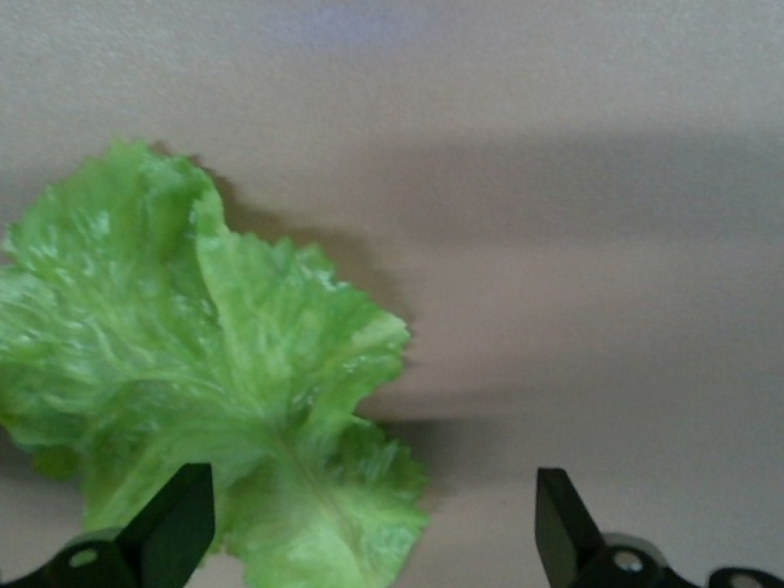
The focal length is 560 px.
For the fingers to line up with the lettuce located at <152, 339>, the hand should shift 6.4 cm left.
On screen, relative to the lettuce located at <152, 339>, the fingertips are lower.
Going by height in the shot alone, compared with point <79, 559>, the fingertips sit higher.
